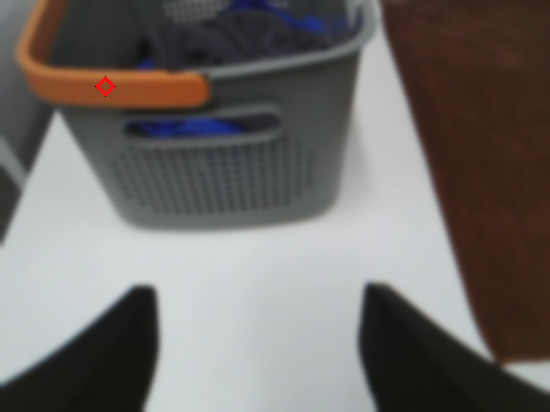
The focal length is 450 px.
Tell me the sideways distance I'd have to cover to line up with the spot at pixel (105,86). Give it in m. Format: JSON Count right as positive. {"right_m": -0.099}
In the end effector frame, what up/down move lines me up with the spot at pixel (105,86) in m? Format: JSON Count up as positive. {"up_m": 0.035}
